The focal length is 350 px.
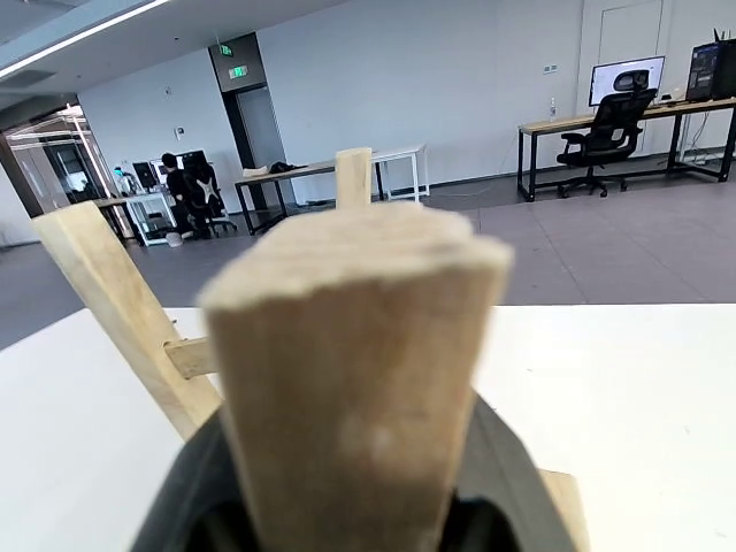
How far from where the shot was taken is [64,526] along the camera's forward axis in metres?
0.278

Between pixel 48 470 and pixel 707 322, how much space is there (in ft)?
2.190

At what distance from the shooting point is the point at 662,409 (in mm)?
278

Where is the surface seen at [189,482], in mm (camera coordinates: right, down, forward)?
(-31, 32, 61)

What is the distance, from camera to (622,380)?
31.1 centimetres

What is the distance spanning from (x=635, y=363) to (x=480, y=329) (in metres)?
0.364

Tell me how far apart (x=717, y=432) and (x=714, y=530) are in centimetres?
8.2

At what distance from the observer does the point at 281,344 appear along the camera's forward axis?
0.047 m

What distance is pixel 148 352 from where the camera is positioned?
0.160 metres

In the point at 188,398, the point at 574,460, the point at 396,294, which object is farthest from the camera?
the point at 574,460

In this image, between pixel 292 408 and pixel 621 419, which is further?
pixel 621 419

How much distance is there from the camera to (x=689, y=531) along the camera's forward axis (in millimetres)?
203

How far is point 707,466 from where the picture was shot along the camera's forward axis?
234 millimetres

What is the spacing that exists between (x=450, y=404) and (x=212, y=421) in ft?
0.159

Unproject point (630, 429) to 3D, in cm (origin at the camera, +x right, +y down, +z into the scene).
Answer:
(20.7, 10.1, 27.1)

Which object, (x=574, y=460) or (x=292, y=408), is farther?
(x=574, y=460)

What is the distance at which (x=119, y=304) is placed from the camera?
0.499 feet

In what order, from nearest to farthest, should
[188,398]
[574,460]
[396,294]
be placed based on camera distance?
[396,294] → [188,398] → [574,460]

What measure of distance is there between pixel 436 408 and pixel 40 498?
43.2 centimetres

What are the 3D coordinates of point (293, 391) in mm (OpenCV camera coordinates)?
(-10, 13, 49)

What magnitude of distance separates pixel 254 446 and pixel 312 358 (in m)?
0.018

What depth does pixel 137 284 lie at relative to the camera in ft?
0.544

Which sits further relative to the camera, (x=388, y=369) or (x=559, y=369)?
(x=559, y=369)
